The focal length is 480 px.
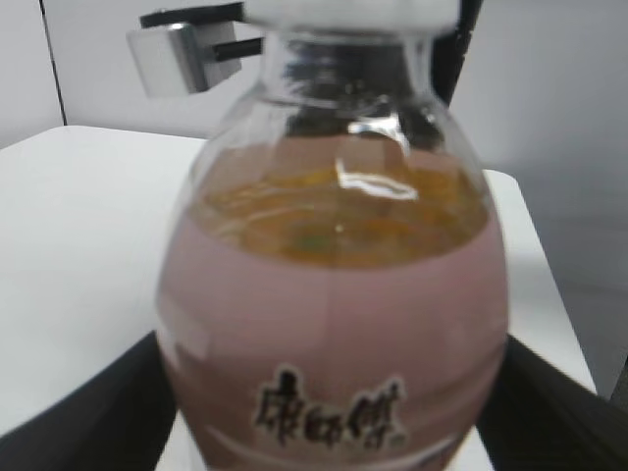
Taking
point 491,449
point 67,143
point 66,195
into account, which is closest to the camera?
point 491,449

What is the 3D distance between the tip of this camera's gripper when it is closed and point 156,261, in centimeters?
24.6

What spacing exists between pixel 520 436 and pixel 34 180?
47.1cm

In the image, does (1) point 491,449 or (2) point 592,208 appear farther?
(2) point 592,208

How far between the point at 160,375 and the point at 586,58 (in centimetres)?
47.5

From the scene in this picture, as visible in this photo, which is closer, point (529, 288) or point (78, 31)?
point (529, 288)

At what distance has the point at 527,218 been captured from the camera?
0.413 m

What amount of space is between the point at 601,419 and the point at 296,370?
0.050 m

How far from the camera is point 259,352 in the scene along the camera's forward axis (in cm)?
7.8

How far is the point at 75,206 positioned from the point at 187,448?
0.874 ft

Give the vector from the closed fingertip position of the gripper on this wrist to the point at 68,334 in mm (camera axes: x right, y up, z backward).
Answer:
(-139, -28, -149)

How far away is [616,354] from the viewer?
0.578m

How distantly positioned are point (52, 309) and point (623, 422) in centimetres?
29.3

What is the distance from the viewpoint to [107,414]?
8.2cm

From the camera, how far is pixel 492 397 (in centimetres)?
10.6

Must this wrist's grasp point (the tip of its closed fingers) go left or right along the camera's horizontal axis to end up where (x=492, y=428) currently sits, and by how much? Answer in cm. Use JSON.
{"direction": "right", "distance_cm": 3.6}

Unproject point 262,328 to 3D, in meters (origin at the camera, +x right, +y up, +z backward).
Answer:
(-0.008, -0.018, -0.079)

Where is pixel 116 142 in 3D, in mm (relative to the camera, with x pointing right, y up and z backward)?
(-222, 86, -545)

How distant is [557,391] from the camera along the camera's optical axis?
0.087m

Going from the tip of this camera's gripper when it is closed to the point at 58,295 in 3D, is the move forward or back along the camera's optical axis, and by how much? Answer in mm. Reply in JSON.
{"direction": "forward", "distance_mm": 179}

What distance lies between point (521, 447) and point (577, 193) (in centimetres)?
47.2

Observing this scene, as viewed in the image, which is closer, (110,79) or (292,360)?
(292,360)

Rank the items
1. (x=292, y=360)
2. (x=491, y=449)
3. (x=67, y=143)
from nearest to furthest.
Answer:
(x=292, y=360)
(x=491, y=449)
(x=67, y=143)

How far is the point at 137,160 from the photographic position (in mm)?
503

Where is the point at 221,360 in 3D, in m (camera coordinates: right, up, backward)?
(-0.015, -0.023, -0.081)

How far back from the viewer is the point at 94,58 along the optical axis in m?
0.561

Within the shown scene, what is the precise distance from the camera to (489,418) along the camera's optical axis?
0.108 m
